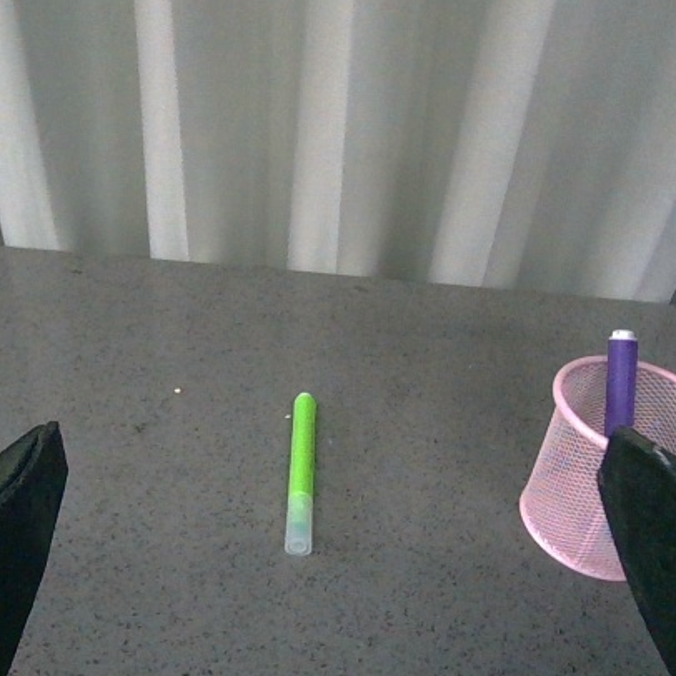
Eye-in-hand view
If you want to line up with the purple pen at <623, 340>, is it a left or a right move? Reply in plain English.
Measured against the claw, the purple pen at <623, 340> lies right.
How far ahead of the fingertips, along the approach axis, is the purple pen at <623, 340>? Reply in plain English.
Depth-wise, along the approach, the purple pen at <623, 340> lies in front of the fingers by 241 mm.
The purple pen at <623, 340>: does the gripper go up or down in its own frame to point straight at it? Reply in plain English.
For pointing at the purple pen at <623, 340>, the required vertical shift in the gripper frame is down.
